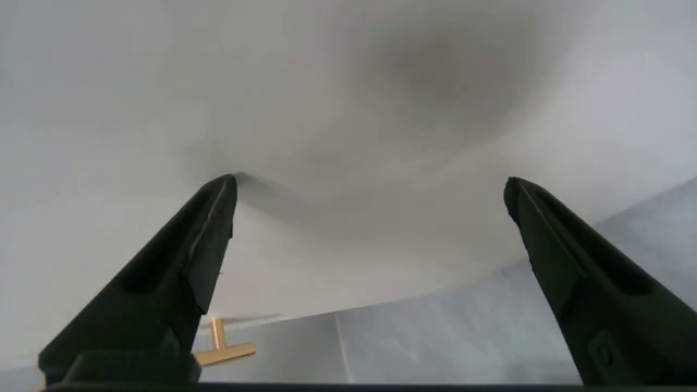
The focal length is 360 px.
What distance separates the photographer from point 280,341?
2.806 feet

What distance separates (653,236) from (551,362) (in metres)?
0.28

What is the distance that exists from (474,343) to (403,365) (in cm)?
20.8

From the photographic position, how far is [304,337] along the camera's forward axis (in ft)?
2.98

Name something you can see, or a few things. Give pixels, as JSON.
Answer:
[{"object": "cupboard door", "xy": [326, 109]}]

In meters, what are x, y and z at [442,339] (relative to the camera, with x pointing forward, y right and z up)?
(0.818, 0.216, -0.328)

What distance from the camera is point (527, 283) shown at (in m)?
0.69

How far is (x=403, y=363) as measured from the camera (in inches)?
34.88

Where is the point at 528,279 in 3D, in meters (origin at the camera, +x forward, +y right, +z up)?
(0.693, 0.350, -0.162)

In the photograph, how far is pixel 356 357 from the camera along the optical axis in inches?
38.77

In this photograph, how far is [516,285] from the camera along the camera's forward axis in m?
0.71

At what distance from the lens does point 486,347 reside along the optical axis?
744 millimetres

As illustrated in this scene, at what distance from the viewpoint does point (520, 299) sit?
27.76 inches
